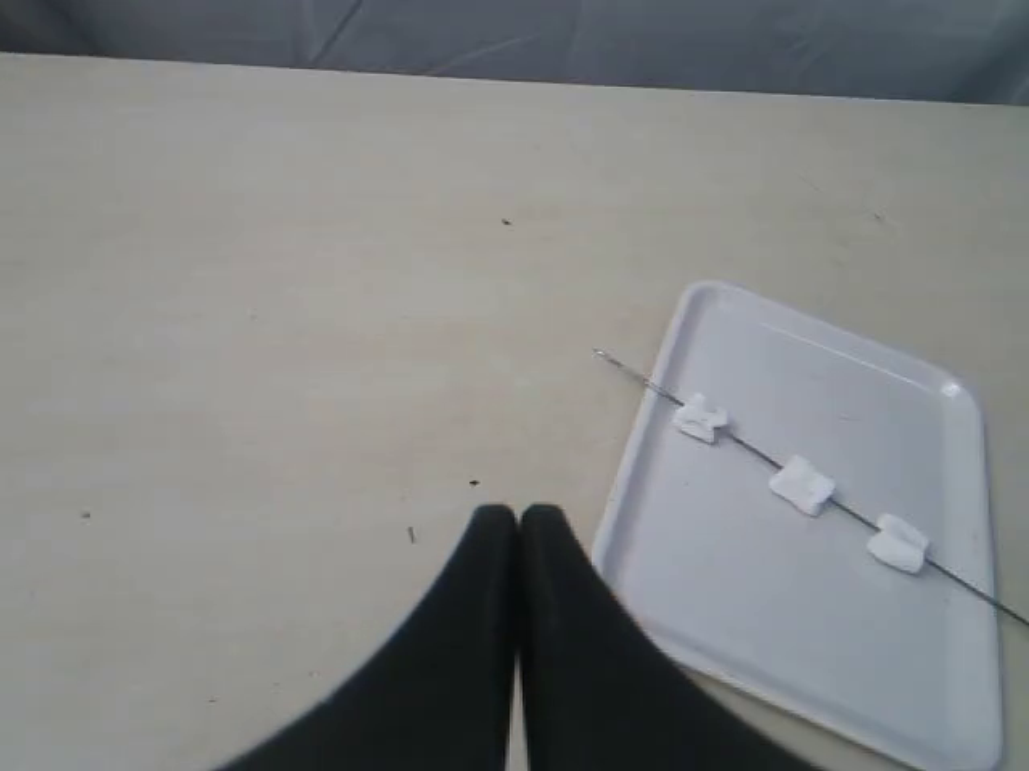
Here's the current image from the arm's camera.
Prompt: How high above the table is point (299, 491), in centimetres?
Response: 0.0 cm

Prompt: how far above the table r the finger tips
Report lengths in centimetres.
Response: 22.0 cm

